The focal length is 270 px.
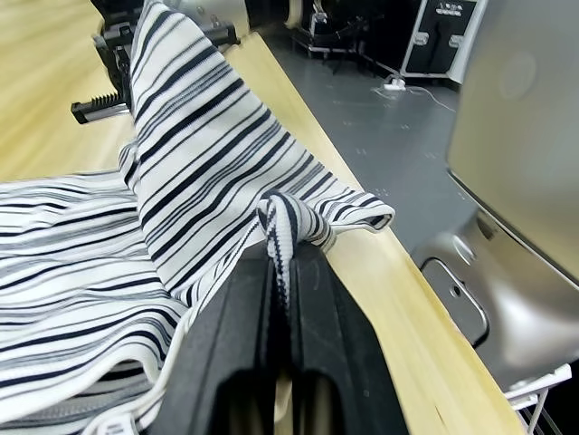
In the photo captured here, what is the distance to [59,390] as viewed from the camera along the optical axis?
0.112m

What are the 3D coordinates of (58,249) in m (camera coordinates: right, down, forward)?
(-0.145, 0.010, 0.170)

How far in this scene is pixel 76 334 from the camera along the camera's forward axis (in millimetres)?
132

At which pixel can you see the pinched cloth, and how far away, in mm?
(282, 227), 76 mm

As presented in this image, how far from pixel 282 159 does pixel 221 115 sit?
37mm

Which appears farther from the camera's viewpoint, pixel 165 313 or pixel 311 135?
pixel 311 135

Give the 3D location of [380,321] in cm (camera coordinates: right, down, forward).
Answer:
(5.2, 5.1, 15.9)

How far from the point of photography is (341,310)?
0.203 feet

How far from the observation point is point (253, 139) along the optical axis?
14.2 centimetres

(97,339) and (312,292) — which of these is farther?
(97,339)

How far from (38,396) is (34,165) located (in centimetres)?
22.1

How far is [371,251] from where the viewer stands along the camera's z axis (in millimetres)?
198

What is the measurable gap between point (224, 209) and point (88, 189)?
0.135 meters

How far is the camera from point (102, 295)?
0.494 ft

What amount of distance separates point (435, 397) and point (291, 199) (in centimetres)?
12.3

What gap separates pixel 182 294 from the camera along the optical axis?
0.139 meters

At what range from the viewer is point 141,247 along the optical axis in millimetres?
175

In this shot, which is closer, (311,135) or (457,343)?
(457,343)
